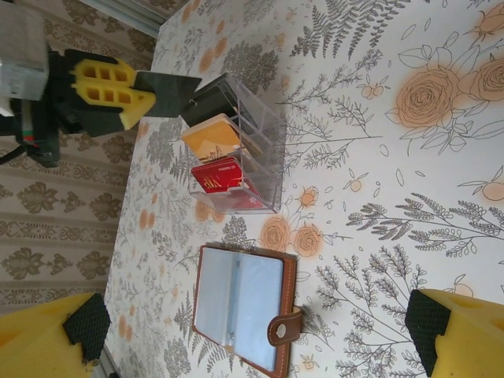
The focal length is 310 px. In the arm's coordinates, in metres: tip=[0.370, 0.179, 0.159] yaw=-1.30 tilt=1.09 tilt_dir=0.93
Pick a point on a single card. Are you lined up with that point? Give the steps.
Single card: pixel (169, 90)
Spot straight below the gripper: (442, 298)
Offset right in the picture ≈ -0.145 m
Offset up in the picture ≈ 0.176 m
Picture right, in the arm's axes = (cos(yaw), sin(yaw)) = (cos(-1.30), sin(-1.30)) = (0.267, -0.964)
Picture up, in the arm's axes = (-sin(yaw), cos(yaw)) = (0.964, 0.267)
Move = offset right · picture right + offset up · picture up = -0.145 · (0.267, -0.964) + 0.176 · (0.964, 0.267) = (0.131, 0.187) m
New position = tip + move = (0.370, 0.179) + (0.131, 0.187) = (0.501, 0.366) m
Distance to move = √(0.131² + 0.187²) = 0.228 m
Lined up (within 0.02 m)? 0.228 ≥ 0.02, so no
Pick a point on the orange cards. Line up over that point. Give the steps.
Orange cards: pixel (211, 136)
Spot straight below the gripper: (442, 298)
Offset right in the picture ≈ -0.162 m
Offset up in the picture ≈ 0.157 m
Picture right, in the arm's axes = (cos(yaw), sin(yaw)) = (cos(-1.30), sin(-1.30)) = (0.267, -0.964)
Picture up, in the arm's axes = (-sin(yaw), cos(yaw)) = (0.964, 0.267)
Move = offset right · picture right + offset up · picture up = -0.162 · (0.267, -0.964) + 0.157 · (0.964, 0.267) = (0.108, 0.198) m
New position = tip + move = (0.370, 0.179) + (0.108, 0.198) = (0.478, 0.377) m
Distance to move = √(0.108² + 0.198²) = 0.226 m
Lined up to begin with (within 0.02 m)? 0.226 ≥ 0.02, so no
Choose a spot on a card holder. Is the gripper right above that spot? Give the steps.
Card holder: pixel (245, 311)
Spot straight below the gripper: (442, 298)
Offset right in the picture ≈ -0.176 m
Offset up in the picture ≈ -0.010 m
Picture right, in the arm's axes = (cos(yaw), sin(yaw)) = (cos(-1.30), sin(-1.30)) = (0.267, -0.964)
Picture up, in the arm's axes = (-sin(yaw), cos(yaw)) = (0.964, 0.267)
Move = offset right · picture right + offset up · picture up = -0.176 · (0.267, -0.964) + (-0.010) · (0.964, 0.267) = (-0.057, 0.167) m
New position = tip + move = (0.370, 0.179) + (-0.057, 0.167) = (0.313, 0.346) m
Distance to move = √((-0.057)² + 0.167²) = 0.176 m
Lined up (within 0.02 m)? 0.176 ≥ 0.02, so no
